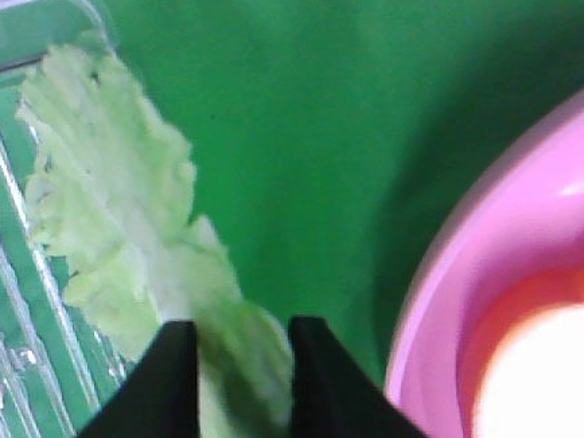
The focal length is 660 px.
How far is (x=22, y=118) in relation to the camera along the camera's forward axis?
17.2cm

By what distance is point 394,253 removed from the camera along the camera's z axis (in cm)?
18.9

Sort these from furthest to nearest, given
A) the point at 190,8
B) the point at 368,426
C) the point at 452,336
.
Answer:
the point at 452,336, the point at 190,8, the point at 368,426

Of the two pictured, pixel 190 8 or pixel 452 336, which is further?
pixel 452 336

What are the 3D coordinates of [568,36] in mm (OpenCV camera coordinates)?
(68, -45, 170)

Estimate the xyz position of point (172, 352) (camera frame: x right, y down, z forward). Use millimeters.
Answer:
(-19, 21, 104)

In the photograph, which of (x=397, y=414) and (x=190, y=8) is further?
(x=190, y=8)

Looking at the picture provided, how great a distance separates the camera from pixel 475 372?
0.178 meters

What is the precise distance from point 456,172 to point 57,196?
0.350 feet

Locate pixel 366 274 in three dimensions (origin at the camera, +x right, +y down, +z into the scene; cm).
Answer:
(2.1, 1.6, 19.1)

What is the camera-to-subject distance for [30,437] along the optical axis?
0.686 feet

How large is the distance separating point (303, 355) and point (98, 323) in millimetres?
100

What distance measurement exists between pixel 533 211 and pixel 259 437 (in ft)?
0.327

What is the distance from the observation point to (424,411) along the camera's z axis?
0.624ft

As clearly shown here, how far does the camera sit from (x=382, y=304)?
195 mm

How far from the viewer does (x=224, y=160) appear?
17.9cm

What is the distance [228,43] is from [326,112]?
31 mm

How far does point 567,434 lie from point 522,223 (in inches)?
2.13

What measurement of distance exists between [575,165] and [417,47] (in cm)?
4.8

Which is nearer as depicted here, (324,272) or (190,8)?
(190,8)

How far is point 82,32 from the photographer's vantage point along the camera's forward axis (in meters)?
0.166

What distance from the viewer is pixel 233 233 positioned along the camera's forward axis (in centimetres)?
18.6

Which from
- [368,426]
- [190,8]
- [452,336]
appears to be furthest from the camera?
[452,336]
